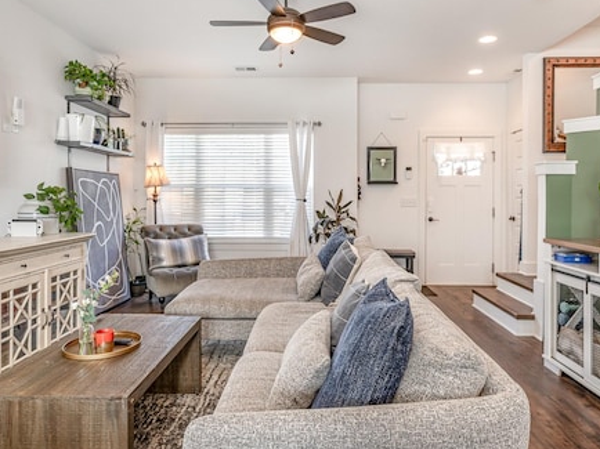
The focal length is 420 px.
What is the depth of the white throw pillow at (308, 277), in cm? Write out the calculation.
Edges: (316, 254), (302, 301)
Actual span ≈ 35.9 cm
Span in the image = √((316 - 302)² + (301 - 254)²) = 49 px
Distance = focal length · actual span / span in the image = 420 · 35.9 / 49 = 307.7 cm
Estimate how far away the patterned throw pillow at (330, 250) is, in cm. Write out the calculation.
Edges: (345, 228), (320, 263)
Actual span ≈ 33.6 cm
Span in the image = √((345 - 320)² + (263 - 228)²) = 43 px
Distance = focal length · actual span / span in the image = 420 · 33.6 / 43 = 328.2 cm
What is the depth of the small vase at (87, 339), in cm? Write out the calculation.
Edges: (86, 323), (86, 355)
Actual span ≈ 15.5 cm
Span in the image = 355 - 323 = 32 px
Distance = focal length · actual span / span in the image = 420 · 15.5 / 32 = 203.4 cm
